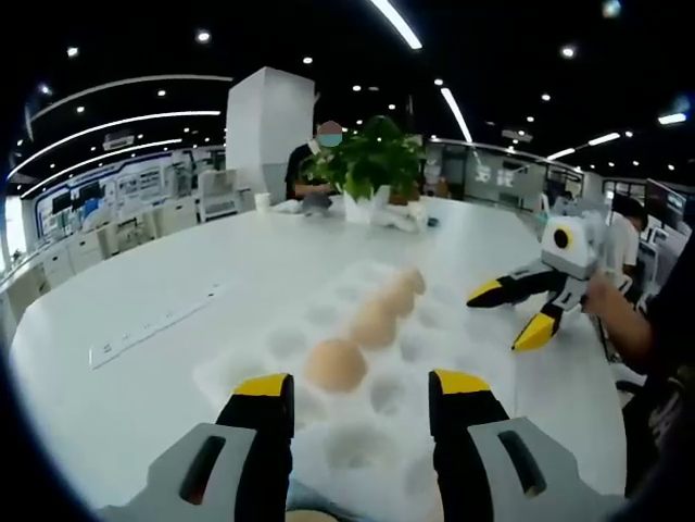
the potted green plant at [369, 163] depth (meters): 0.554
the white foam egg tray at [358, 435] depth (meters): 0.114
the spot at pixel [520, 399] depth value (meters): 0.147
nearest to cam (the spot at pixel [280, 347]|the spot at pixel [533, 196]): spot at pixel [280, 347]
lens-to-spot at pixel [282, 248] distance (meters): 0.510
farther from camera (the spot at pixel [378, 348] vs the spot at pixel [508, 233]): spot at pixel [508, 233]
the spot at pixel [306, 290] depth (from camera) (meters): 0.336
